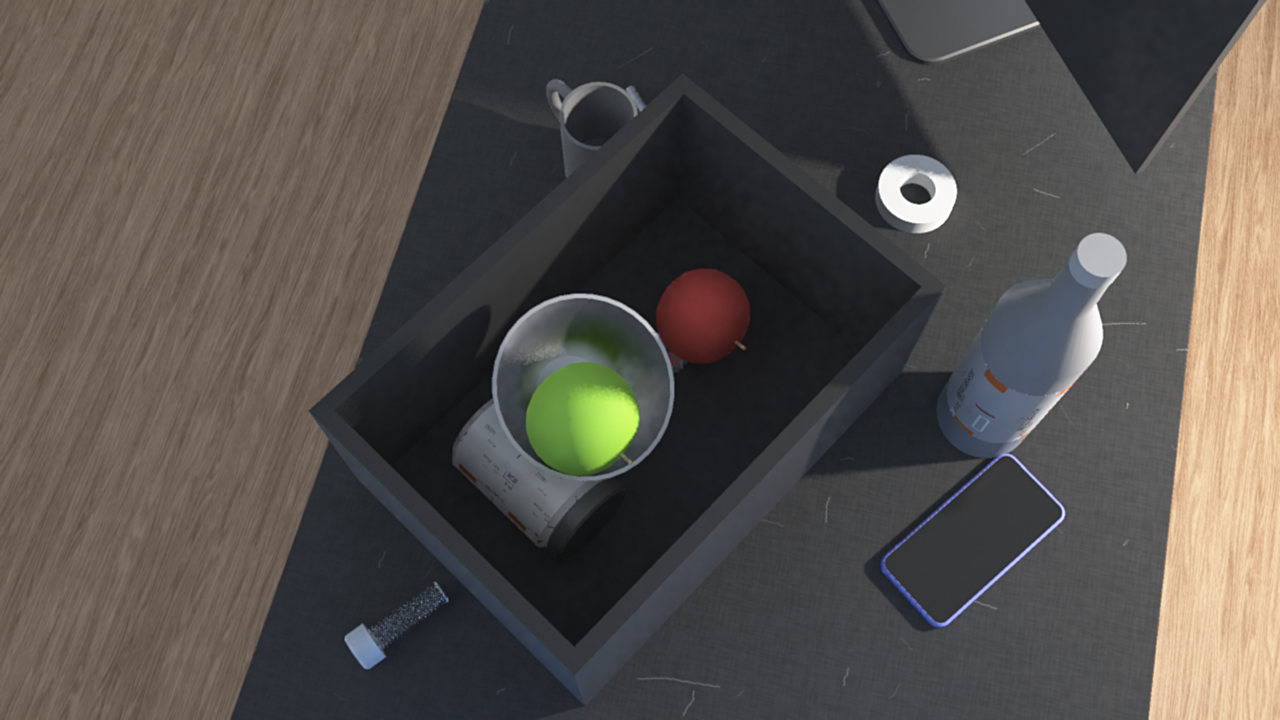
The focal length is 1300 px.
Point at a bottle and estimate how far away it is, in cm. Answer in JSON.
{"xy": [1029, 352], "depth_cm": 88.5}
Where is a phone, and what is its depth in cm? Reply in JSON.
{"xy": [972, 540], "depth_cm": 103.4}
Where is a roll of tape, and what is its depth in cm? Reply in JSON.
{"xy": [920, 175], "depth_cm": 114.7}
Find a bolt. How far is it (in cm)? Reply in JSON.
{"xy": [375, 639], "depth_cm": 99.0}
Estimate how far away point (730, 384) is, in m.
1.088
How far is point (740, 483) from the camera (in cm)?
88.4
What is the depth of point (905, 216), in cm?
112.7
